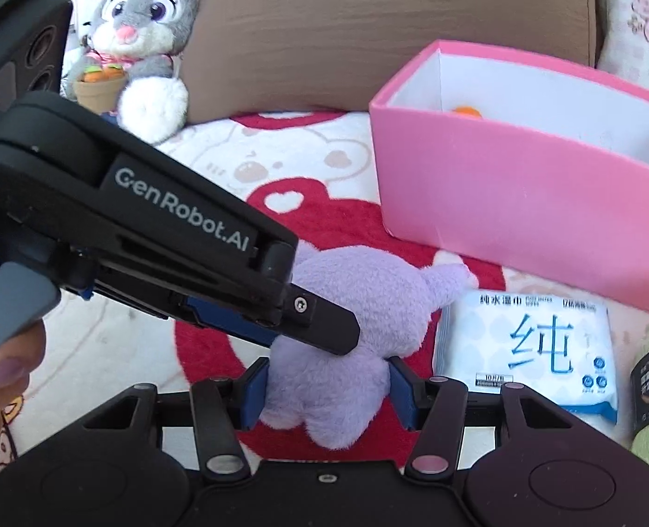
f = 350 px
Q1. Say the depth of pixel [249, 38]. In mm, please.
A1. The depth is 414 mm.

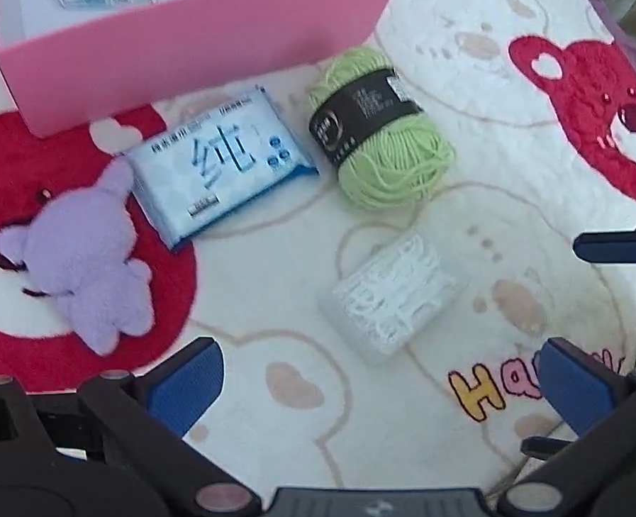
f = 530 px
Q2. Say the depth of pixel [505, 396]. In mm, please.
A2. The depth is 360 mm.

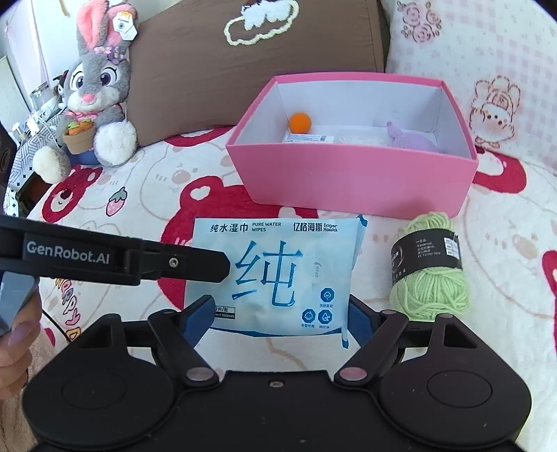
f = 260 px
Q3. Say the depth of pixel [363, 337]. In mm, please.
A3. The depth is 105 mm.

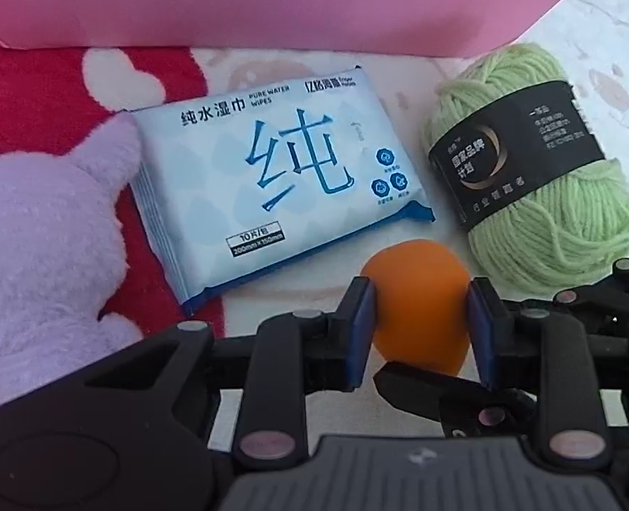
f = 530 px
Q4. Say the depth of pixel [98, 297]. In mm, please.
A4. The depth is 160 mm.

